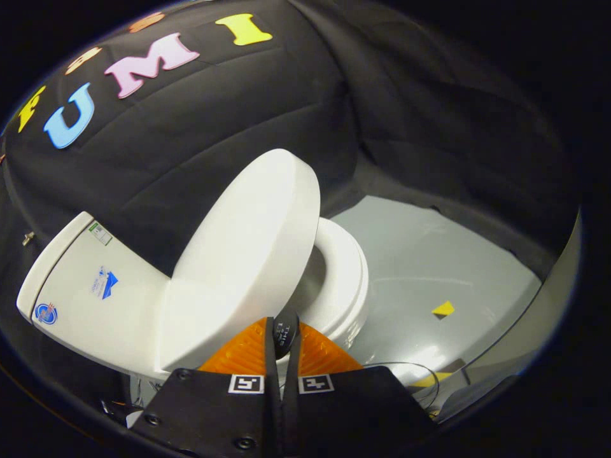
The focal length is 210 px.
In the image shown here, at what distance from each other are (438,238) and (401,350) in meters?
0.454

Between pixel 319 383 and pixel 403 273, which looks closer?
pixel 319 383

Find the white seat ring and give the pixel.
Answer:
(343, 280)

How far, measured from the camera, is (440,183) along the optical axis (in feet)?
2.207

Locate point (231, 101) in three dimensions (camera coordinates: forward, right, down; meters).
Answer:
(0.591, -0.249, -0.541)

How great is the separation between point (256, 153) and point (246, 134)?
0.098 m

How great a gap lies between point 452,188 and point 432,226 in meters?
0.191

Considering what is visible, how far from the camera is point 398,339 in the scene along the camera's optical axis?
1.429 feet

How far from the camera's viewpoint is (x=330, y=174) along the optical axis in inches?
36.66

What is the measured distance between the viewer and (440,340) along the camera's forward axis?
0.374m

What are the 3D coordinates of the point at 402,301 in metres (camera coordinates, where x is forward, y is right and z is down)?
(0.525, 0.287, 0.235)

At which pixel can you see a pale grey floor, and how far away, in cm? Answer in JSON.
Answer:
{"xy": [442, 255], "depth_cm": 58.4}

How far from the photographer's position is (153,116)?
19.53 inches

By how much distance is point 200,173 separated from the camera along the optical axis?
711 millimetres

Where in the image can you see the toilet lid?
[245, 255]

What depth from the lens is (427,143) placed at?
2.009 ft

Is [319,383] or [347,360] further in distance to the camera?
[347,360]

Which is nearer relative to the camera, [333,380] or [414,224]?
[333,380]

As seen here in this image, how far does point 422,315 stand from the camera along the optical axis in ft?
1.515

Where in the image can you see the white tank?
(92, 287)

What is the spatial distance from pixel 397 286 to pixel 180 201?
87.4cm
